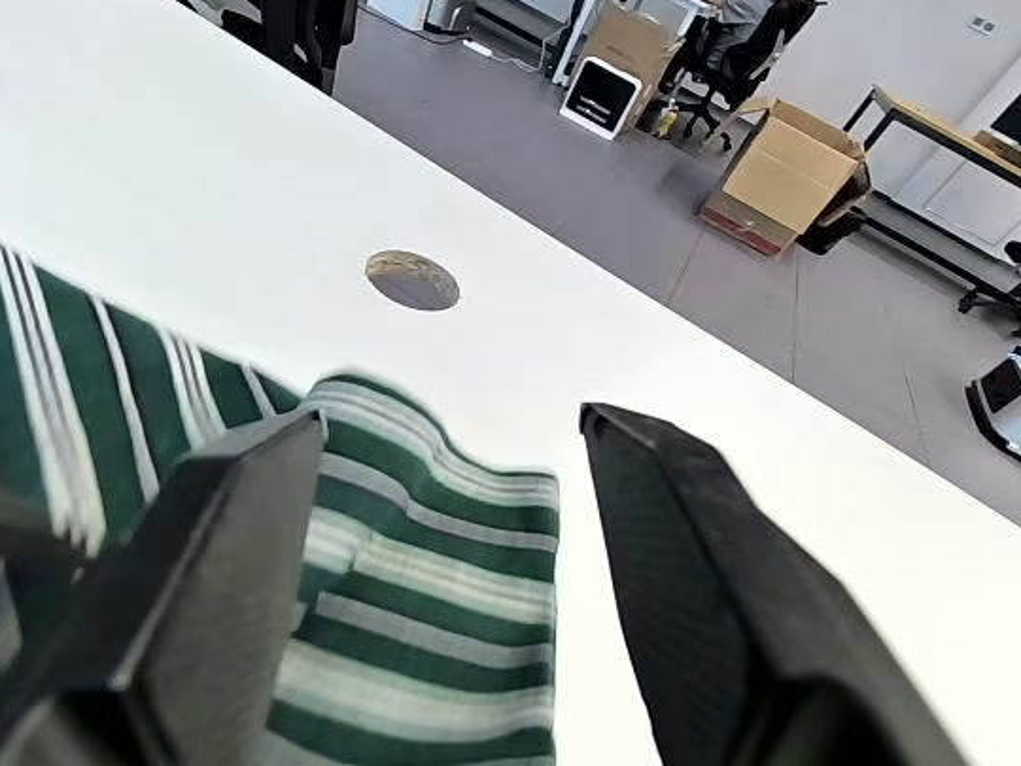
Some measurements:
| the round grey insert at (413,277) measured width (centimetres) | 5 |
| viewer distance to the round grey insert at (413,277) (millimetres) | 302 |
